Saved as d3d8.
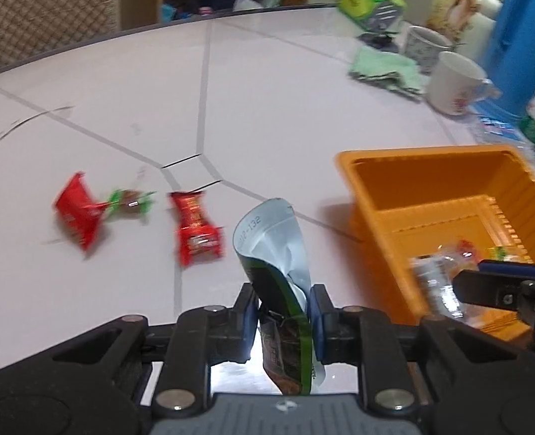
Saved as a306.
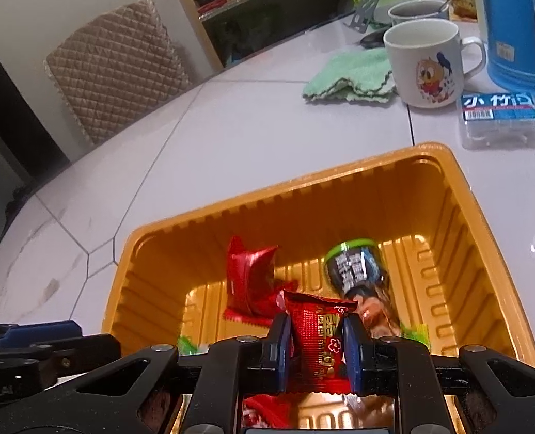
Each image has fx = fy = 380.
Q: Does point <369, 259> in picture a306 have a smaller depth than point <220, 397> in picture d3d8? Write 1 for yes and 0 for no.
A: 0
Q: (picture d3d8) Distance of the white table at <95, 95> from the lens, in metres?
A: ~0.445 meters.
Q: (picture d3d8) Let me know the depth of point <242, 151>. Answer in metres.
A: ~0.417 meters.
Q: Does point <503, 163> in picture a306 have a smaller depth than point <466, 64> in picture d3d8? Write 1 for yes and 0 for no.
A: 1
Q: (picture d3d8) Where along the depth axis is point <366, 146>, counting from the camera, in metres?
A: ~0.460 meters.
